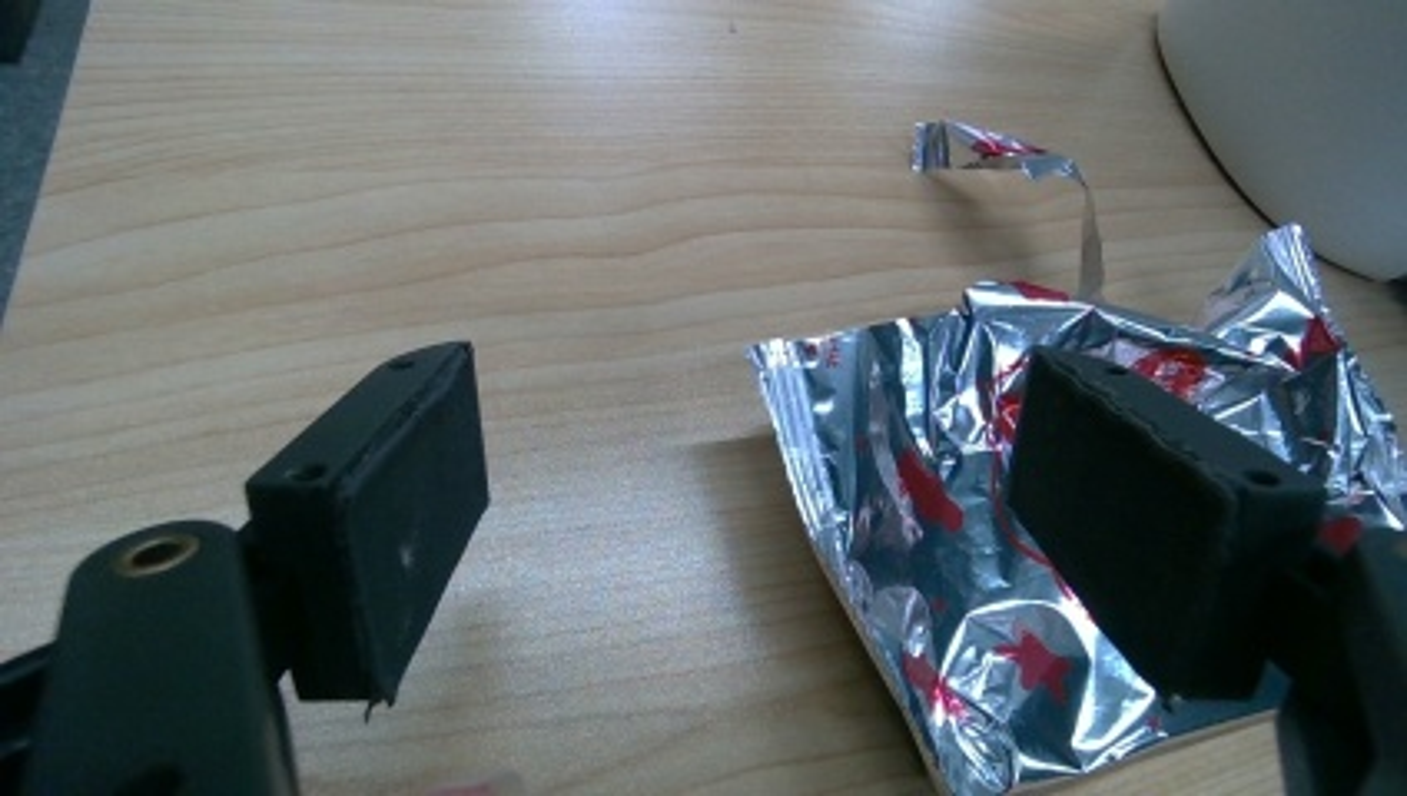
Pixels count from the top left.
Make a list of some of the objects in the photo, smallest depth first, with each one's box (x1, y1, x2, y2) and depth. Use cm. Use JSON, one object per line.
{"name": "silver foil wrapper", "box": [750, 123, 1407, 793], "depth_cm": 14.9}
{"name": "white round container", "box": [1158, 0, 1407, 279], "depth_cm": 23.2}

